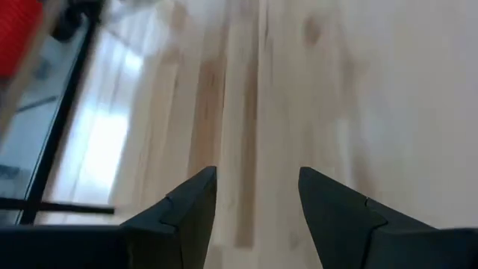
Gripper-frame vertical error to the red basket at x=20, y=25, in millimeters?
up by 79 mm
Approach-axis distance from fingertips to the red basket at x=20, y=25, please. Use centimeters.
about 16.9 cm
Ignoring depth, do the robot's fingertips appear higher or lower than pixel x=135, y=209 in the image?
higher
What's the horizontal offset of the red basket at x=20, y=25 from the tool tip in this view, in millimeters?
left by 233 mm
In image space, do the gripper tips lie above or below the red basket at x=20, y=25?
below
